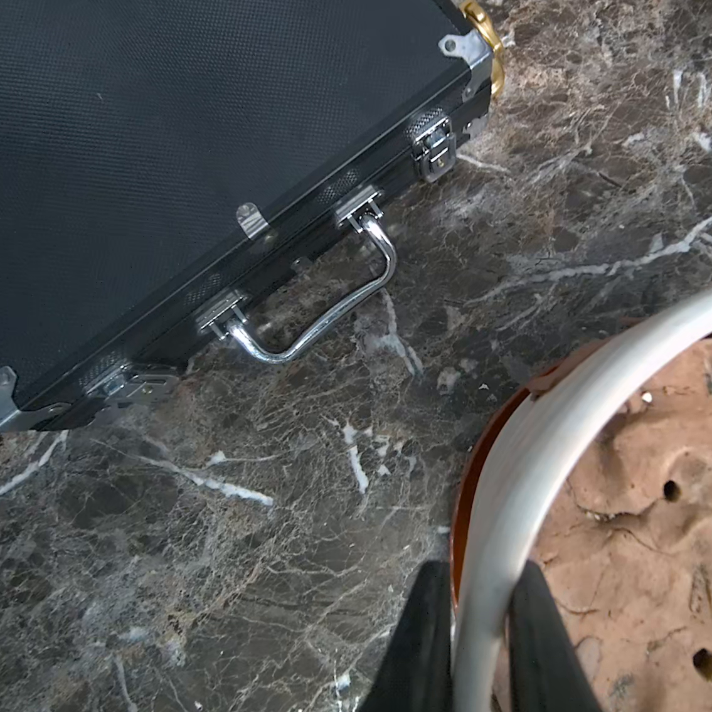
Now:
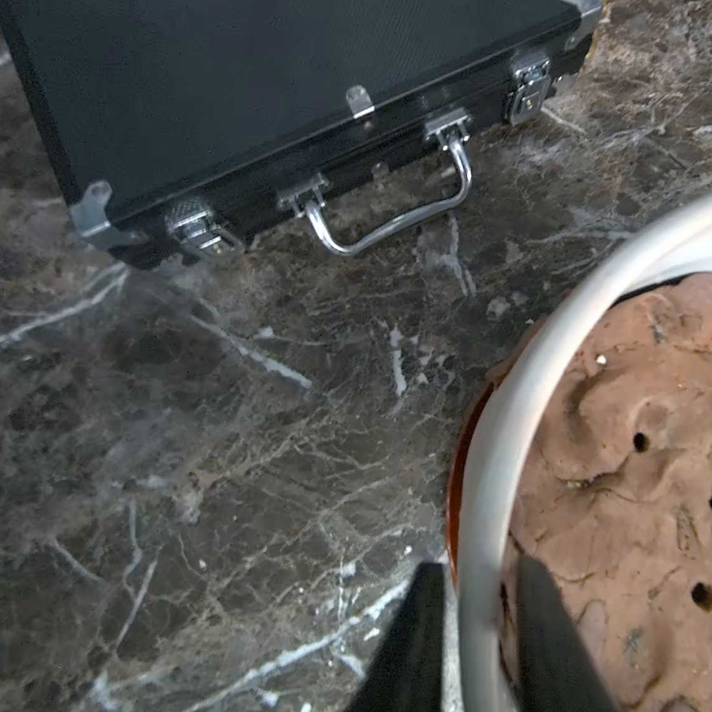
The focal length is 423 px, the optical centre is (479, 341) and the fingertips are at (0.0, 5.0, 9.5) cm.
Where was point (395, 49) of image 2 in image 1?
[279, 152]
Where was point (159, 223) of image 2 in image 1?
[75, 389]
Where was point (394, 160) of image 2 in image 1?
[314, 251]
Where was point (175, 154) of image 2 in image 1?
[74, 320]
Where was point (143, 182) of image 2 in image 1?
[46, 358]
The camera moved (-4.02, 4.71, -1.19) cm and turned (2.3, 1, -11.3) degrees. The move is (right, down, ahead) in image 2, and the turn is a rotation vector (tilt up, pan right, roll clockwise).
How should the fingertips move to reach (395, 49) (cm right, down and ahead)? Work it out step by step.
Match in image 1: (279, 152)
Lens distortion: small, but non-square pixels can throw off triangulation
Estimated depth ≈ 22.4 cm
Right of the camera ≈ -4.4 cm
Down from the camera ≈ -14.5 cm
From the fingertips = (right, down, depth) - fingertips = (-4.4, -14.5, 22.4) - (0.0, 5.0, 9.5) = (-4.4, -19.5, 12.9) cm
Is that point where the fingertips would close? no
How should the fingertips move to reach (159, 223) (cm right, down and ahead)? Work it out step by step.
Match in image 1: (75, 389)
Lens distortion: small
Corrected for the turn = (75, 389) rotated by (-2.3, -1, 11.3) degrees = (57, 325)
Parallax in x = 57 - 159 = -102 px
Pixels from centre = 57 - 479 = -422 px
Depth = (focal length * move right - pixels from centre * move ahead) / parallax = (423 * (-4.02) - (-422) * (-1.19)) / (-102) = (-1700.46 - 502.18) / (-102) = -2202.64 / (-102) = 21.6 cm
Right of the camera ≈ -16.4 cm
Down from the camera ≈ -5.6 cm
From the fingertips = (right, down, depth) - fingertips = (-16.4, -5.6, 21.6) - (0.0, 5.0, 9.5) = (-16.4, -10.6, 12.1) cm
Is that point where the fingertips would close? no
